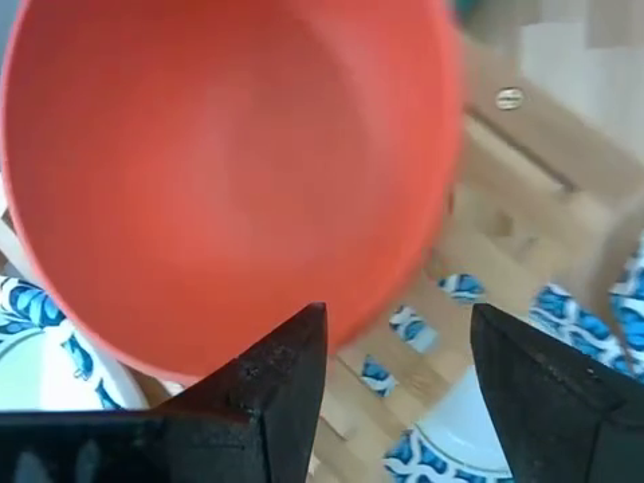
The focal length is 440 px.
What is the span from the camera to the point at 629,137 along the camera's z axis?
0.947ft

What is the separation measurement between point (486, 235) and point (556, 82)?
0.681ft

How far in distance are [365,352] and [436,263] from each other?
49 mm

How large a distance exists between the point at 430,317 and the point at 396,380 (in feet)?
0.110

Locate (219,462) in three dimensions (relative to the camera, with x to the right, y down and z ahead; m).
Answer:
(-0.011, 0.023, 0.046)

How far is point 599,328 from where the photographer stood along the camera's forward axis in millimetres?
263

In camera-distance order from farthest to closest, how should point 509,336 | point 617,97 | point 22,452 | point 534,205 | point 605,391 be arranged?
point 617,97 → point 534,205 → point 509,336 → point 605,391 → point 22,452

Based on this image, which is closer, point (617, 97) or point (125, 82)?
point (125, 82)

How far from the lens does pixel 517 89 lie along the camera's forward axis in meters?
0.162

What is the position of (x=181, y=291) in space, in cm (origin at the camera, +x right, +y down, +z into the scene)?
(-5.4, 2.0, 17.5)

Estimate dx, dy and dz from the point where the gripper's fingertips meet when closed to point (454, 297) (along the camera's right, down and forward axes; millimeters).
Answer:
(34, 3, 66)

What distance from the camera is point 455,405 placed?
35.0 cm

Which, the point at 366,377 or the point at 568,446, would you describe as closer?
the point at 568,446

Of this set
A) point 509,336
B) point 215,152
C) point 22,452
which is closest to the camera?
point 22,452

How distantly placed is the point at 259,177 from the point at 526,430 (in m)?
0.148

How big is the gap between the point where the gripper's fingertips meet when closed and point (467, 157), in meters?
0.091

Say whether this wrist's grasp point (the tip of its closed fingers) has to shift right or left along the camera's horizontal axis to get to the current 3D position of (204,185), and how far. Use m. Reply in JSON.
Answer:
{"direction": "left", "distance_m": 0.071}

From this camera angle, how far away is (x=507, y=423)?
8.2 cm

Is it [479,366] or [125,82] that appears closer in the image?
[479,366]

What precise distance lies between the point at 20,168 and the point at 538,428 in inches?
7.23

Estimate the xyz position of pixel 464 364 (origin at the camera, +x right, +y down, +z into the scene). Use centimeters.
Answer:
(5.9, 5.0, 17.3)

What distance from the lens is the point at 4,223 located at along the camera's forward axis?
26.8 centimetres

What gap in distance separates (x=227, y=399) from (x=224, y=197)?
142 millimetres

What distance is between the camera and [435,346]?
177 millimetres

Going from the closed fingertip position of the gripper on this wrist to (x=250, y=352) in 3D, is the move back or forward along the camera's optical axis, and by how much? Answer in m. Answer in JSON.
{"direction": "back", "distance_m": 0.030}

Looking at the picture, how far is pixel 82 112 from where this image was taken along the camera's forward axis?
0.179m

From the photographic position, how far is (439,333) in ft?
0.579
